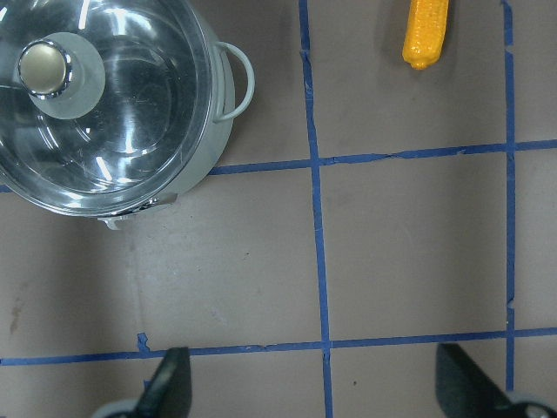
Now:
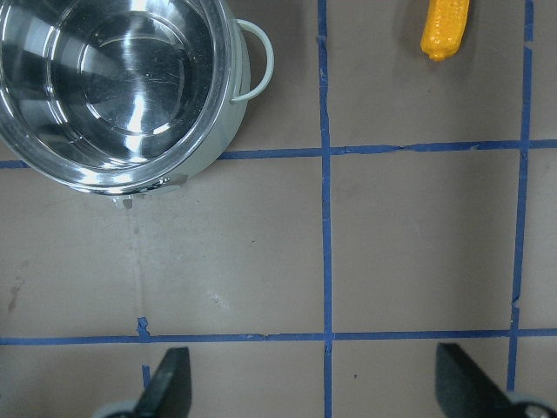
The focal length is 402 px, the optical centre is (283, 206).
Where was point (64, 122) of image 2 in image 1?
[56, 147]
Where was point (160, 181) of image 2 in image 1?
[150, 201]
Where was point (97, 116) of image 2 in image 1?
[88, 139]
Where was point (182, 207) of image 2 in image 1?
[176, 224]
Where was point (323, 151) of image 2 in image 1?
[312, 162]
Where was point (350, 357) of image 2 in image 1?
[348, 364]
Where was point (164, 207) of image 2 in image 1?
[158, 224]
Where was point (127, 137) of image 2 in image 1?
[118, 158]
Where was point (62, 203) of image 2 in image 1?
[58, 224]
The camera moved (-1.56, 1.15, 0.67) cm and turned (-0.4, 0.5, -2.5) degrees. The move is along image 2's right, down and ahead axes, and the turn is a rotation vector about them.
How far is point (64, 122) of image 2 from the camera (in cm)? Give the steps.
In image 1: (56, 147)
Lens distortion: small
Without the rotation = (56, 147) rotated by (0.4, -0.5, 2.5) degrees = (54, 134)
Disparity in y = 134 - 122 = 12 px
Pixels from centre = 134 - 206 = -72 px
Depth = (focal length · move down - pixels from centre · move ahead) / disparity = (402 · 1.15 - (-72) · 0.67) / 12 = (462.3 - (-48.24)) / 12 = 510.54 / 12 = 42.5 cm
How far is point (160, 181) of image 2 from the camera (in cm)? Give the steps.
In image 1: (150, 201)
Lens distortion: small
Without the rotation = (150, 201) rotated by (0.4, -0.5, 2.5) degrees = (146, 192)
Disparity in x = 146 - 160 = -14 px
Pixels from centre = 146 - 283 = -137 px
Depth = (focal length · move right - pixels from centre · move ahead) / disparity = (402 · (-1.56) - (-137) · 0.67) / (-14) = (-627.12 - (-91.79)) / (-14) = -535.33 / (-14) = 38.2 cm
